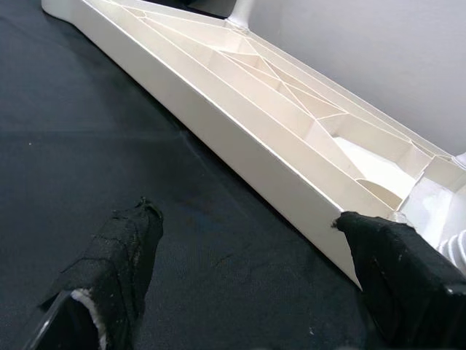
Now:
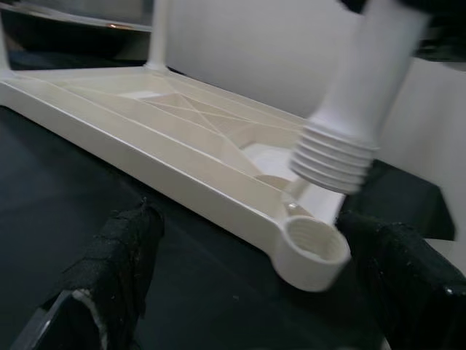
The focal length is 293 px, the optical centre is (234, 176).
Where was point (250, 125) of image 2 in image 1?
[339, 112]
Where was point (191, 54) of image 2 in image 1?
[277, 21]
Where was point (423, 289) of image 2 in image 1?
on the gripper
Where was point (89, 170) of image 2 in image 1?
[146, 115]
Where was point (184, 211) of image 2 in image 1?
[253, 197]
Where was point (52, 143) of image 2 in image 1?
[112, 73]
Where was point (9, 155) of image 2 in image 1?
[61, 74]
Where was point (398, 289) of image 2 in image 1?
on the gripper
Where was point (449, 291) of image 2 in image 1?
on the gripper
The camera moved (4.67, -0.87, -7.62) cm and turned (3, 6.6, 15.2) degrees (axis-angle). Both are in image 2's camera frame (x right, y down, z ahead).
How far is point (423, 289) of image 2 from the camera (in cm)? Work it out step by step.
Same point in image 1: it moves with the camera, so can't triangulate
Estimated depth ≈ 6.5 cm
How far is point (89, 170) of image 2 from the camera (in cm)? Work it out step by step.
Same point in image 1: (146, 115)
Lens distortion: small
With the camera's turn undone = (146, 115) rotated by (-3, -6.6, -15.2) degrees = (97, 159)
Disparity in y = 159 - 170 = -11 px
Pixels from centre = 159 - 176 = -17 px
Depth = (focal length × move down - pixels from centre × move ahead) / disparity = (293 × (-0.87) - (-17) × (-7.62)) / (-11) = (-254.91 - 129.54) / (-11) = -384.45 / (-11) = 34.9 cm
